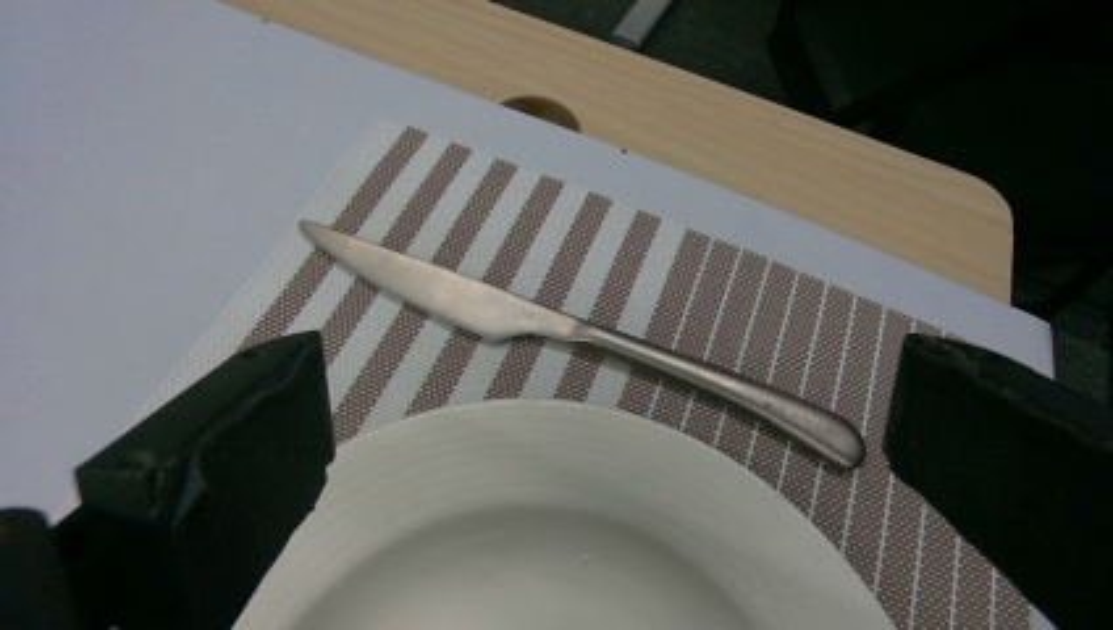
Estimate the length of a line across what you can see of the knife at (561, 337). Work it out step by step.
Real size: about 21.5 cm
Endpoints: (326, 252), (861, 447)
Apparent size = sqrt((861 - 326)^2 + (447 - 252)^2) = 569 px
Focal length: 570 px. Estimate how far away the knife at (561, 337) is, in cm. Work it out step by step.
Depth = focal length * real size / apparent size = 570 * 21.5 / 569 = 21.5 cm
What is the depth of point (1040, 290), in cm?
89.0
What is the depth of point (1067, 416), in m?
0.06
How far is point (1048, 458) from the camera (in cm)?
6.5
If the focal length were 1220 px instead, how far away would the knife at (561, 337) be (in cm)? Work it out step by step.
Depth = focal length * real size / apparent size = 1220 * 21.5 / 569 = 46.1 cm
